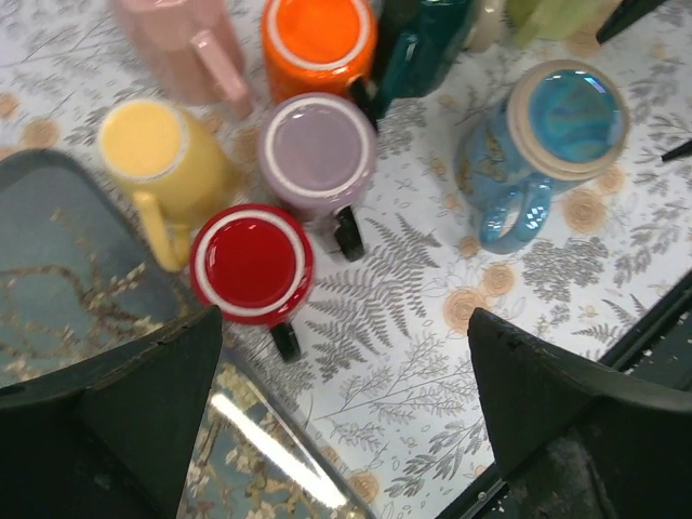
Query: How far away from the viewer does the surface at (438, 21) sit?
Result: Roughly 0.288 metres.
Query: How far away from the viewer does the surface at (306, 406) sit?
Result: Roughly 0.354 metres.
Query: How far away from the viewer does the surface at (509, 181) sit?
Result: Roughly 0.302 metres.
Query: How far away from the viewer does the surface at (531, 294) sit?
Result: Roughly 0.377 metres.
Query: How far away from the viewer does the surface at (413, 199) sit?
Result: Roughly 0.376 metres.
